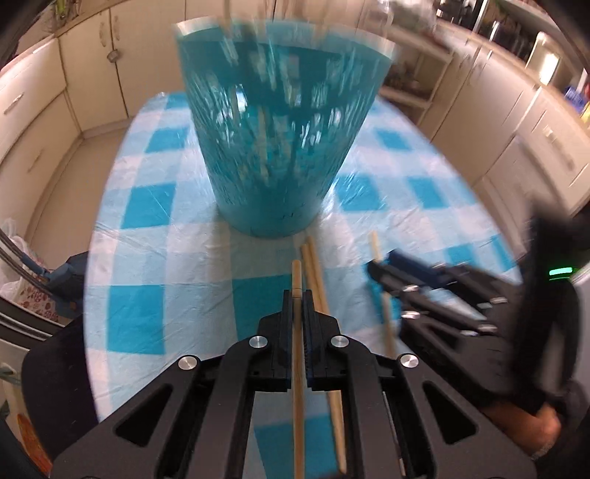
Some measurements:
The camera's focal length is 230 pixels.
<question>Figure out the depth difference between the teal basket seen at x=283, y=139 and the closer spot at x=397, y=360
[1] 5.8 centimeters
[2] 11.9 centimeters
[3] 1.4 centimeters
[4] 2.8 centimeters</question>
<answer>4</answer>
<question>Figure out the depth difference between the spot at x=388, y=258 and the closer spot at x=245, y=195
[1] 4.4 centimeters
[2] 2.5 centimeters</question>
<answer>1</answer>
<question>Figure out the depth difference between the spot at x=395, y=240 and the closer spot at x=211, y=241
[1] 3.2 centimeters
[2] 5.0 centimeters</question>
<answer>1</answer>
